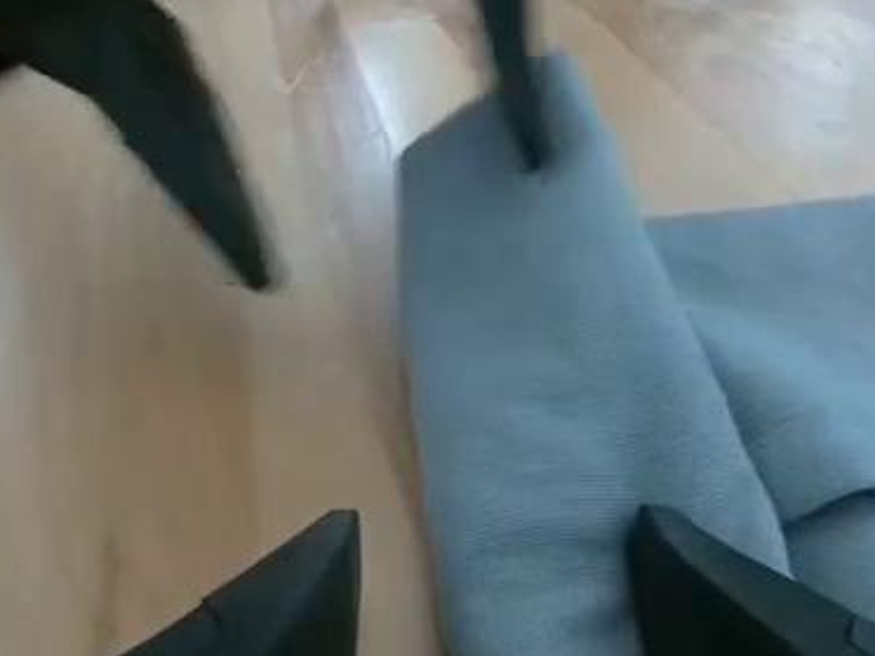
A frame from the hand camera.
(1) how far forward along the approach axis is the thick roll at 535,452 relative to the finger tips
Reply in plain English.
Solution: Moving straight along its axis, the tool tip reaches the level of the thick roll at 535,452 after 0.5 cm.
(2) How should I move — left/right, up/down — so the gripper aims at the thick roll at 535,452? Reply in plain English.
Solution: Aiming the tool tip at the thick roll at 535,452 without moving forward requires 0.4 cm right and 1.1 cm up.
